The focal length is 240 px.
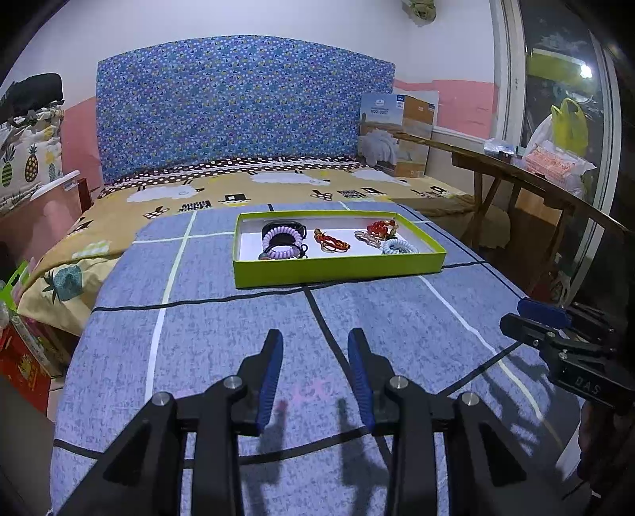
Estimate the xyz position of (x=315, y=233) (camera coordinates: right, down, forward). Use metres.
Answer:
(0.002, -0.058, 0.363)

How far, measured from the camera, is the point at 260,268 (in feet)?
0.813

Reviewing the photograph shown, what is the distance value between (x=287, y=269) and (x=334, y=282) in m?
0.059

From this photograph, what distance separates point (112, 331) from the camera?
0.574 ft

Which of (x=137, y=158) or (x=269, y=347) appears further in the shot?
(x=137, y=158)

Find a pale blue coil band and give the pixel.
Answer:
(399,246)

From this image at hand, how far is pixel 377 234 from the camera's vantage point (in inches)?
15.46

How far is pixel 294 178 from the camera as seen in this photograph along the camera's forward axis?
103.3 centimetres

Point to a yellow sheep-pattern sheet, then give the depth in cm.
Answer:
[238,191], 81.8 cm

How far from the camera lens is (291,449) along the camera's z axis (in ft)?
0.404

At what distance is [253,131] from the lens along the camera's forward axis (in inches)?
48.31

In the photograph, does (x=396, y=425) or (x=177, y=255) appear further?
(x=177, y=255)

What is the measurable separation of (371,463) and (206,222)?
42.7 centimetres

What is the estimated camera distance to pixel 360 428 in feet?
0.448

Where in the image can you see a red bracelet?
(331,242)

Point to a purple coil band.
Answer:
(282, 240)

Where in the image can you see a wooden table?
(516,171)

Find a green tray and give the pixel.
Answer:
(337, 272)

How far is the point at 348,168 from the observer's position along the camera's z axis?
1351 mm

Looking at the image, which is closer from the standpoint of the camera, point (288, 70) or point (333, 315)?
point (333, 315)

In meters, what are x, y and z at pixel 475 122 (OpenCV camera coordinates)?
(0.956, -0.893, 1.008)

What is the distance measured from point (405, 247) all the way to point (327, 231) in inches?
5.12

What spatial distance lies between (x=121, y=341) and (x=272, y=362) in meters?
0.181
